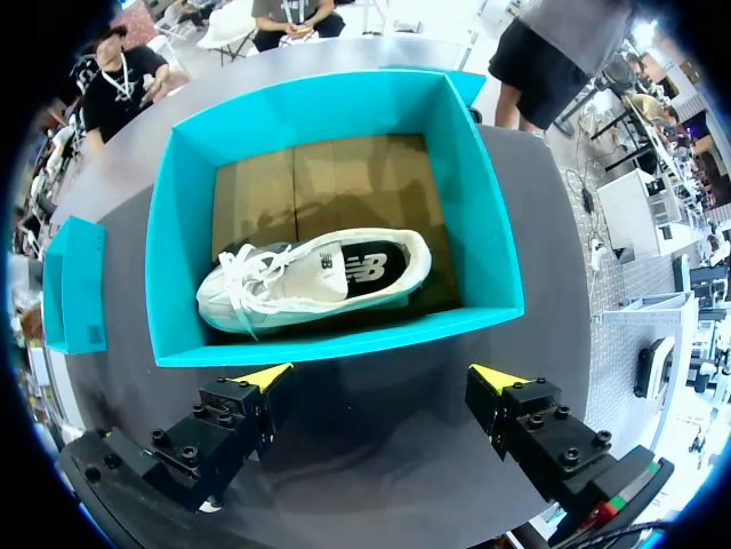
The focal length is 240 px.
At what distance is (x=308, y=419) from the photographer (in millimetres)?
297

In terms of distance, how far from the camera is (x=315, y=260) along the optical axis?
0.229 meters

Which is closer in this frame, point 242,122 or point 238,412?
point 238,412

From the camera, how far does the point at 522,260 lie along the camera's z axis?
0.350m

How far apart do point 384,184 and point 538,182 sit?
0.311 meters

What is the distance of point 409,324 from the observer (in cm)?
24.5

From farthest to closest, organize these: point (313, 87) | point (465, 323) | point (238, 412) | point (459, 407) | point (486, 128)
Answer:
point (486, 128) > point (459, 407) > point (313, 87) > point (465, 323) > point (238, 412)

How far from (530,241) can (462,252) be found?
0.549 ft

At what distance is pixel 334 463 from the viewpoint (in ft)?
0.959

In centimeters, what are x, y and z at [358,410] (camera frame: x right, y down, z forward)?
(-3.4, 18.2, 30.5)

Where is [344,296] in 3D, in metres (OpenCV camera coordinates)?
(-0.035, 0.015, 0.223)

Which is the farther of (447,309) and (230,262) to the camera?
(447,309)

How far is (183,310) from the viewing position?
0.216 m

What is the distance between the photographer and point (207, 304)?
232mm

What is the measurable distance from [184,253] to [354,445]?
358mm

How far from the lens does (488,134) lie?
37.0 centimetres

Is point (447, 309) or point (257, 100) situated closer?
point (257, 100)

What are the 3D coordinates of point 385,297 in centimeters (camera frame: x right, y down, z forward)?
(0.3, 1.6, 22.5)

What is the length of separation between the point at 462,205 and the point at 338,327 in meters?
0.219

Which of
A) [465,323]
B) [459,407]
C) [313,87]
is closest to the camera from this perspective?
[465,323]

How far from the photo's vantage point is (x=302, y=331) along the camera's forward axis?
0.294 meters

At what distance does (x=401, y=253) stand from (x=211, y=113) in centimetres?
30.8

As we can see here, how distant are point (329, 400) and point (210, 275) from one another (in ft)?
0.757
